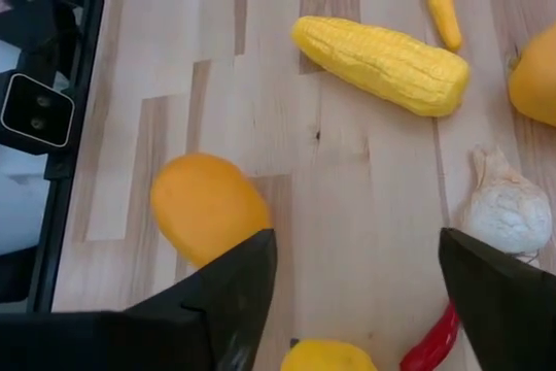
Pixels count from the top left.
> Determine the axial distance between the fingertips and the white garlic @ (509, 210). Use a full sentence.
Ignoring sideways offset, the white garlic @ (509, 210) is ahead of the fingertips along the approach axis by 45 millimeters.
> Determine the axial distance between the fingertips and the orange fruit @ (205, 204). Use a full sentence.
Ignoring sideways offset, the orange fruit @ (205, 204) is ahead of the fingertips along the approach axis by 63 millimeters.
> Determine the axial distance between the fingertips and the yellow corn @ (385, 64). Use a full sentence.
Ignoring sideways offset, the yellow corn @ (385, 64) is ahead of the fingertips along the approach axis by 107 millimeters.
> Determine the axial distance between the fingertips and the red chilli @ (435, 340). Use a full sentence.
Ignoring sideways offset, the red chilli @ (435, 340) is ahead of the fingertips along the approach axis by 37 millimeters.
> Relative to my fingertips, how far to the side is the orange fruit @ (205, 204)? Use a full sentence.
The lateral offset of the orange fruit @ (205, 204) from the gripper fingertips is 74 millimeters to the left.
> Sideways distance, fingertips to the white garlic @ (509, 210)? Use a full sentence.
With respect to the gripper tips, the lateral displacement of the white garlic @ (509, 210) is 73 millimeters to the right.
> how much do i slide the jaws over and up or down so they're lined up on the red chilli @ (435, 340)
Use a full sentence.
The end effector points straight at the red chilli @ (435, 340) after shifting 45 millimeters to the right and 79 millimeters down.
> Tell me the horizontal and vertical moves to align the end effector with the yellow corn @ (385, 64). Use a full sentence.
The end effector points straight at the yellow corn @ (385, 64) after shifting 22 millimeters to the right and 55 millimeters up.
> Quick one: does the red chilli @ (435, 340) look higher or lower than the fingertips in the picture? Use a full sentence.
In the picture, the red chilli @ (435, 340) appears lower than the fingertips.
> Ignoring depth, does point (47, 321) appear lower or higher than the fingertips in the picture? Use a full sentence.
Point (47, 321) is lower in the picture.
